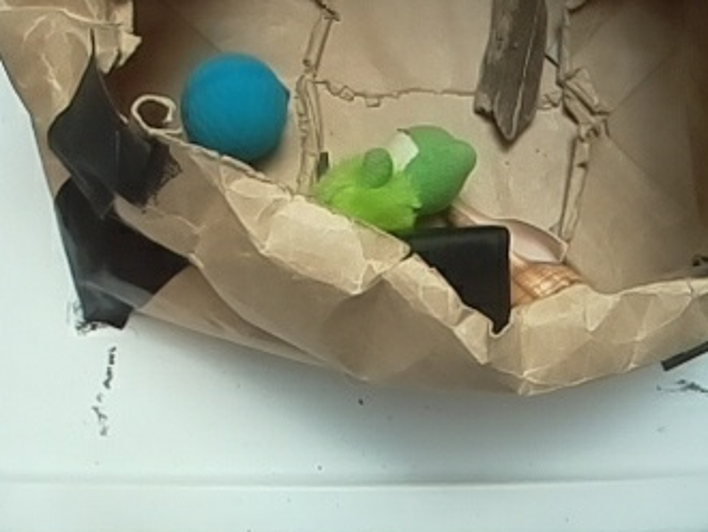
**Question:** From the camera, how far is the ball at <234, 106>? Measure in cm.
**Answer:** 26.9 cm.

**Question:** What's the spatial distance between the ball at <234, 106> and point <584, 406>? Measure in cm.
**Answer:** 17.5 cm.

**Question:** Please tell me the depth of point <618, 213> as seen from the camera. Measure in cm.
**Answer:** 28.7 cm.

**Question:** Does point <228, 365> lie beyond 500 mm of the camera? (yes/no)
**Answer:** No.

